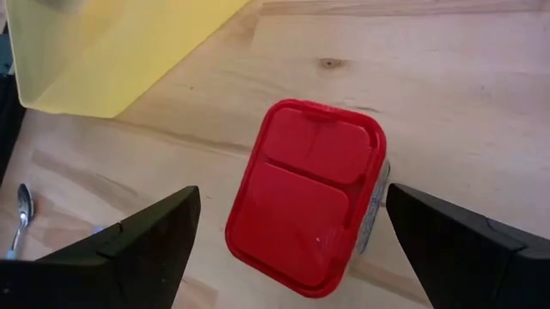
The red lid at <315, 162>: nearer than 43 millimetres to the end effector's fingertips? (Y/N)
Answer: Y
